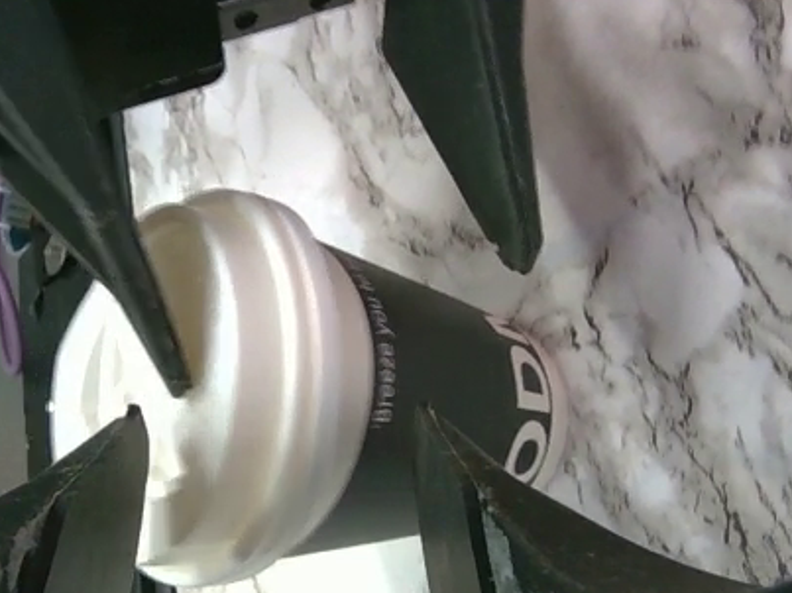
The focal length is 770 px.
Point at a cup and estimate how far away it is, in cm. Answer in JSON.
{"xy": [315, 350], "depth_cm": 13.9}
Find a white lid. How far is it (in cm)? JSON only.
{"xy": [254, 450], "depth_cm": 13.8}
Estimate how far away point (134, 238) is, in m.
0.140
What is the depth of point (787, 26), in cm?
18.9
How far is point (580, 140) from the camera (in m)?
0.229
